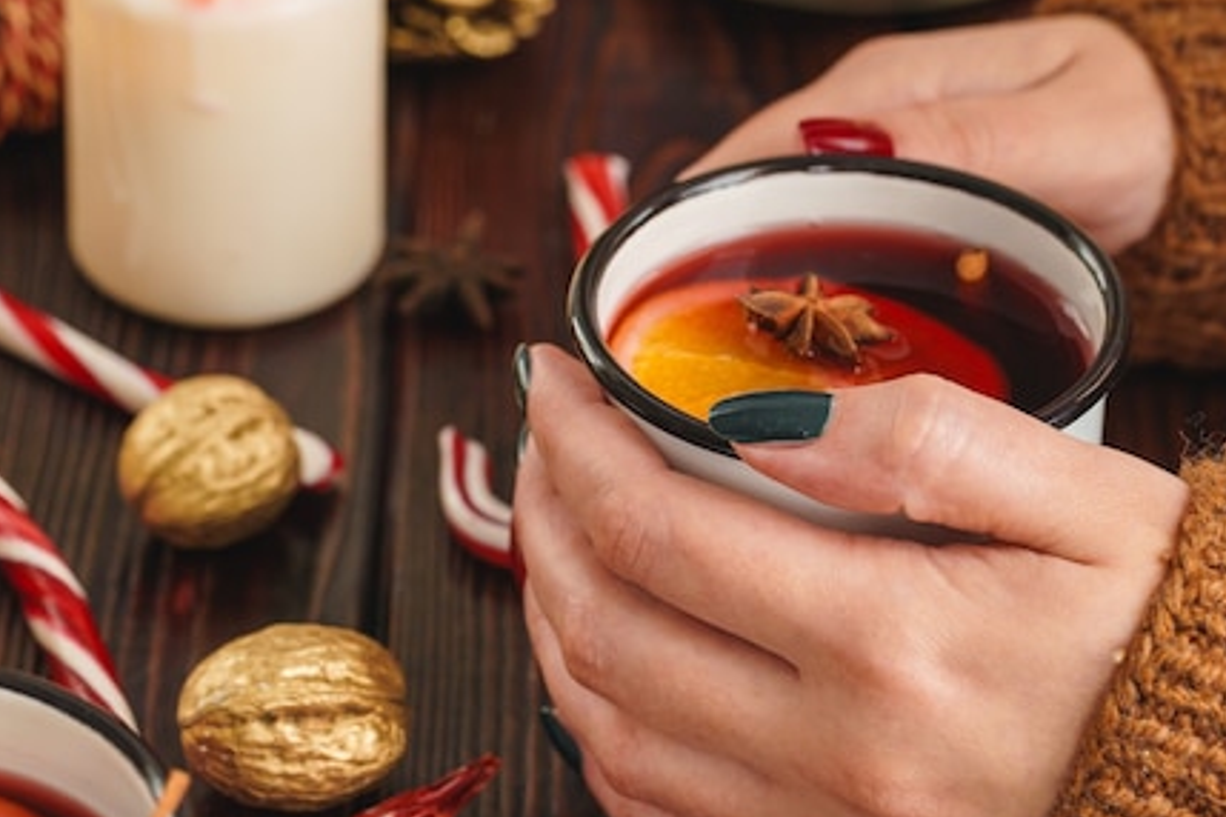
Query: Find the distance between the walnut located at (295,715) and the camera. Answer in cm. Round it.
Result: 63 centimeters.
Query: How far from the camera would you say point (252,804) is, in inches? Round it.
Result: 25 inches.
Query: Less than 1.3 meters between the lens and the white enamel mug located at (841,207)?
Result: Yes.
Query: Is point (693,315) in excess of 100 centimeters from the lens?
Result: No.
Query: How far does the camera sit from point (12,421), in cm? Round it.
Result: 72 centimeters.
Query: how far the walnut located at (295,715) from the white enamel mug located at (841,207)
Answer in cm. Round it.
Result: 12 centimeters.
